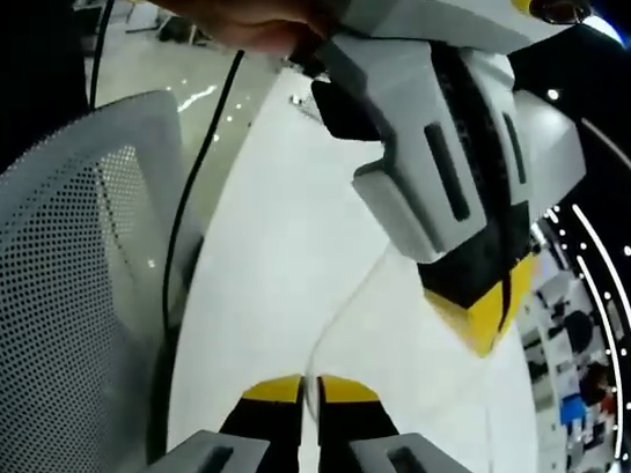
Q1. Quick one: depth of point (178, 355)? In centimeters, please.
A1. Measured from the camera, point (178, 355) is 16.6cm away.

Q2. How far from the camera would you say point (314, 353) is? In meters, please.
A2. The camera sees point (314, 353) at a depth of 0.243m.

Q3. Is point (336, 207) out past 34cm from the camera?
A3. yes

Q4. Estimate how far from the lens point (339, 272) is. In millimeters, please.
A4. Point (339, 272) appears at a camera distance of 344mm.

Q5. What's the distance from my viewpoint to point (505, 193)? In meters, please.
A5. Seen from the camera, point (505, 193) lies at a depth of 0.071m.

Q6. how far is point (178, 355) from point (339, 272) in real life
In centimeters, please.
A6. Point (339, 272) and point (178, 355) are 23.8cm apart.

